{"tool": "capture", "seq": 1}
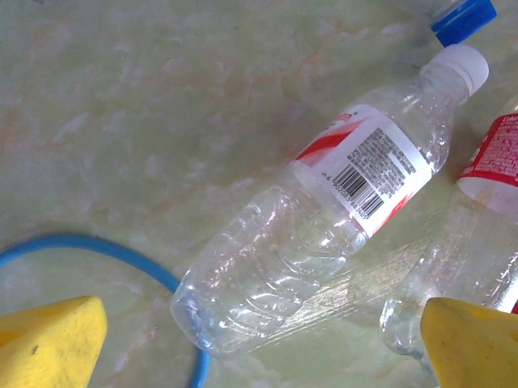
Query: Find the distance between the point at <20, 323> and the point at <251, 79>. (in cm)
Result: 19.1
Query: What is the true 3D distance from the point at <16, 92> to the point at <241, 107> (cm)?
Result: 15.4
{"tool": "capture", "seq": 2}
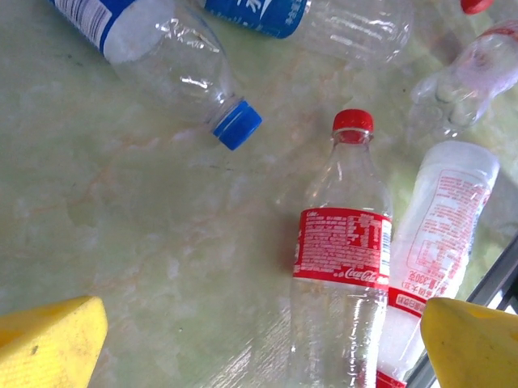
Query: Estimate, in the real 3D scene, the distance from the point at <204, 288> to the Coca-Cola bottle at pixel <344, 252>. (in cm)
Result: 9.4
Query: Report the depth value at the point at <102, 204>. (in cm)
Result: 19.9
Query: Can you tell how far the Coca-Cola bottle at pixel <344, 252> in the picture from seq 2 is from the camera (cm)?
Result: 18.6
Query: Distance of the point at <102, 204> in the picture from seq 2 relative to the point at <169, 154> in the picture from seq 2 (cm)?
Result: 5.4
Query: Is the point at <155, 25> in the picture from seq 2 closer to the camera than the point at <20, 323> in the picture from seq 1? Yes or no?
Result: No.
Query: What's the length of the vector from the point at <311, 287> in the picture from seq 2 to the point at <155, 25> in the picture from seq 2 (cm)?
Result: 17.8
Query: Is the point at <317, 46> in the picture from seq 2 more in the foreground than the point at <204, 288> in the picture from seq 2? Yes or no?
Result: No.
